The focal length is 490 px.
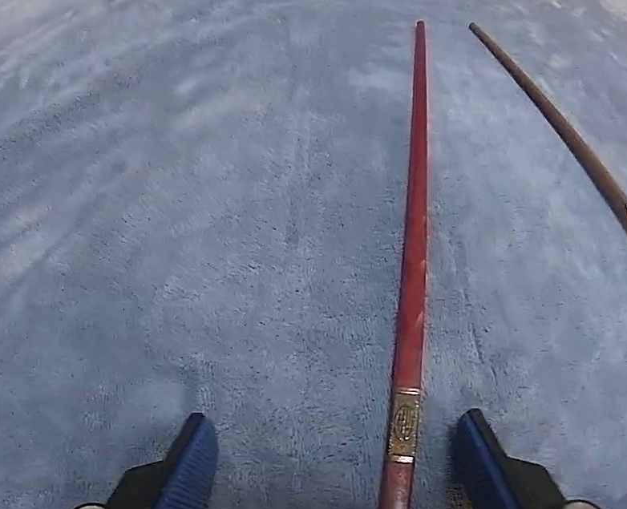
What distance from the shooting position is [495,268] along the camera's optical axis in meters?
0.151

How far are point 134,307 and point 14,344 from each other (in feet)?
0.137

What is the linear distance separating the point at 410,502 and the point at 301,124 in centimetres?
14.0

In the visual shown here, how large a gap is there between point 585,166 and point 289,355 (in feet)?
0.482

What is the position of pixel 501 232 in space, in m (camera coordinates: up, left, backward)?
(0.008, -0.064, -0.160)

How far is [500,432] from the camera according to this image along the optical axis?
12.0 cm

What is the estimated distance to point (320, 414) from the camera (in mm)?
123

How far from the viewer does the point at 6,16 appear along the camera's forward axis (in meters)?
0.266

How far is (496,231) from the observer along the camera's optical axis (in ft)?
0.527

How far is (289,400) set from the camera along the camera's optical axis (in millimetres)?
125

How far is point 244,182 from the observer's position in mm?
169

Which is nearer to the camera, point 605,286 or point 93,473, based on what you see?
point 93,473

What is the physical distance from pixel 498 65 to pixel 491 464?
0.205m

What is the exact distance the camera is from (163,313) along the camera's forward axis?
0.455 feet

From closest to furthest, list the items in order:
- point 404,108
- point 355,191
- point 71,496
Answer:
1. point 71,496
2. point 355,191
3. point 404,108

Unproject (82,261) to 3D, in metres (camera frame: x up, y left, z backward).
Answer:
(-0.001, 0.075, -0.148)

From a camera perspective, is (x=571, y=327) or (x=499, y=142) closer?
(x=571, y=327)

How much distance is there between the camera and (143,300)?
141mm

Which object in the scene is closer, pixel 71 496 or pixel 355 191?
pixel 71 496

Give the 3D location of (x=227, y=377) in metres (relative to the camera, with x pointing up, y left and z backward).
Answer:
(-0.033, 0.023, -0.128)

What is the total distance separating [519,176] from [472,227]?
1.43 inches

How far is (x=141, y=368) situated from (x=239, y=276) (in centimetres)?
4.0

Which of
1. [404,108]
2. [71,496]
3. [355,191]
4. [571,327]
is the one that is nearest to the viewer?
[71,496]
